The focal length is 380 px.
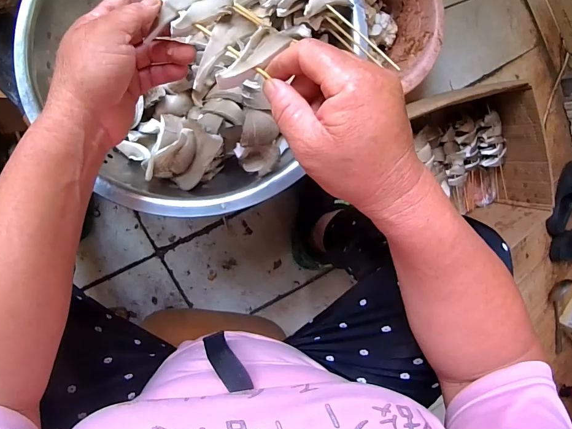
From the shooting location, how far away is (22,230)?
18.3 centimetres

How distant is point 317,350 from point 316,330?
0.026 metres

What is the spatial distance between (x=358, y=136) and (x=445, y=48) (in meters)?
0.779

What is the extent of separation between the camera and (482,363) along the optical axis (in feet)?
0.841

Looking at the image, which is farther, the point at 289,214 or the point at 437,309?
the point at 289,214

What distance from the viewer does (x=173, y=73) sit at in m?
0.272

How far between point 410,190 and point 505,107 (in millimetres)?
671

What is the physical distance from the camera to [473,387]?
25.5cm

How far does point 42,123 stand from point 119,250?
53.2 cm

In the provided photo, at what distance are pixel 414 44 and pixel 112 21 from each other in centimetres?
60.5

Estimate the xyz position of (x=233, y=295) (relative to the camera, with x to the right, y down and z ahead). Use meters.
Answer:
(-0.105, 0.166, 0.753)

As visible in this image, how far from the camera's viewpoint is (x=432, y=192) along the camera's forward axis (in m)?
0.235

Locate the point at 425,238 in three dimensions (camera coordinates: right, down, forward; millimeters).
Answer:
(90, 17, 233)

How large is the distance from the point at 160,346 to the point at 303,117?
1.060 feet

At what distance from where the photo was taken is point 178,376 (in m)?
0.334

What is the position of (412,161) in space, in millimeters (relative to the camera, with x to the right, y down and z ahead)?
(80, -31, 228)

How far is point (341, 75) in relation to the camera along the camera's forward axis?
0.204 metres

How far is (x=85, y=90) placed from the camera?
0.193 m

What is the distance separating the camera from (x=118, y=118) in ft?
0.750
